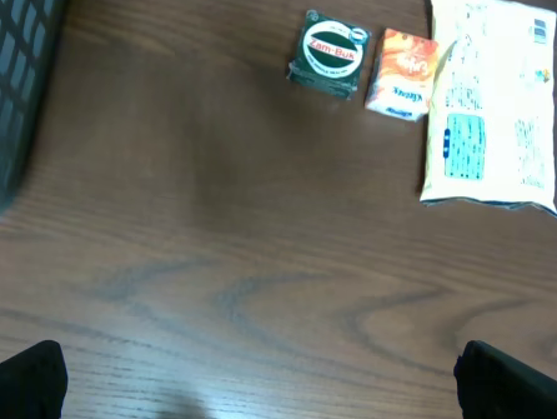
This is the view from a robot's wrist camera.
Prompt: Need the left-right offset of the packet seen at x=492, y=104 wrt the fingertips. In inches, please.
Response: right by 8.4

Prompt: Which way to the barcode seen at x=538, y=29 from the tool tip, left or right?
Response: right

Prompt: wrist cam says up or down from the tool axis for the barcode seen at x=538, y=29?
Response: up

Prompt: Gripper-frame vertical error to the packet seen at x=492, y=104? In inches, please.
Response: up by 0.3

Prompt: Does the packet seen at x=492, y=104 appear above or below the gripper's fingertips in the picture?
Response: above

